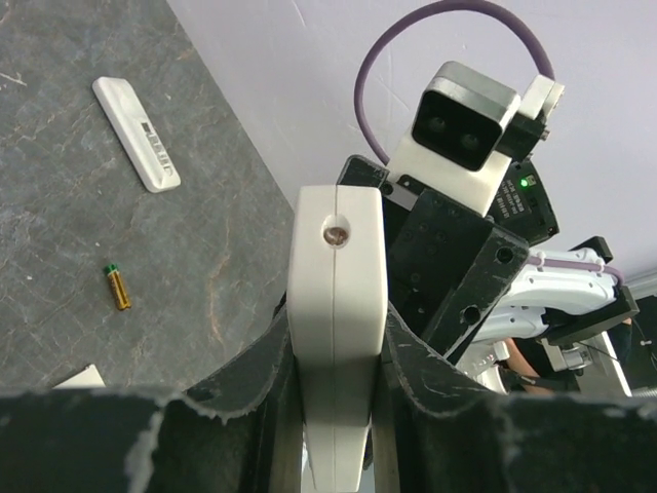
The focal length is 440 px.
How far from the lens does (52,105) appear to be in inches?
16.74

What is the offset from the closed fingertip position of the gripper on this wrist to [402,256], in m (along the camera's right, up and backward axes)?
(0.036, 0.014, -0.083)

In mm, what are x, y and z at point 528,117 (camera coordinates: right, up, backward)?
(93, 60, -202)

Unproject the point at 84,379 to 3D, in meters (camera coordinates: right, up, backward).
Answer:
(-0.190, -0.104, -0.351)

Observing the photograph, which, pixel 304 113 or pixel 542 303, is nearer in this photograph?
pixel 542 303

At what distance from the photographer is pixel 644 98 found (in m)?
0.638

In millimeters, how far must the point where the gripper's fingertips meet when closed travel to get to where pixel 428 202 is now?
98

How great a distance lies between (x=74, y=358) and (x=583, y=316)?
1.662ft

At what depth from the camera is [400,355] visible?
9.1 centimetres

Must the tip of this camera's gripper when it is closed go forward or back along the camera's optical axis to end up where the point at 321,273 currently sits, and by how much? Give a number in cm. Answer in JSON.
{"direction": "back", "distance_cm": 5.6}

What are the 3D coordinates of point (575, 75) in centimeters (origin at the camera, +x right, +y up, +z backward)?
(36.8, 25.5, -64.4)

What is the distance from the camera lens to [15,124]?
0.384m

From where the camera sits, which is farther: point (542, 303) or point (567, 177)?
point (567, 177)

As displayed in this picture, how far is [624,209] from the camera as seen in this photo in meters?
0.715

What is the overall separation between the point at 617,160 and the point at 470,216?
61.7cm

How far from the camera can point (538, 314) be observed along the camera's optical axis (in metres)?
0.514

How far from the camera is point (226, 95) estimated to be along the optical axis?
75.8 cm

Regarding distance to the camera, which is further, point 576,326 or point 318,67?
point 318,67

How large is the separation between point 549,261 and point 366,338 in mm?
384

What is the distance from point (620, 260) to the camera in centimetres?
75.5

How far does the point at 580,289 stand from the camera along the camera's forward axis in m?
0.432

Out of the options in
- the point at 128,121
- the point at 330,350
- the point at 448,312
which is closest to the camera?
the point at 330,350

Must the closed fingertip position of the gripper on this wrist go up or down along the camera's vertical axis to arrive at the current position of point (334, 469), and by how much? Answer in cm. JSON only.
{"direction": "down", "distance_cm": 5.2}

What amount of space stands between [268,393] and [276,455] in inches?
0.56

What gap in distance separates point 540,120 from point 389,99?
0.537 metres

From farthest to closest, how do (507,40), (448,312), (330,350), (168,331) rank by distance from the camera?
1. (507,40)
2. (168,331)
3. (448,312)
4. (330,350)

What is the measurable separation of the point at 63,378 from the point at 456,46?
2.120 feet
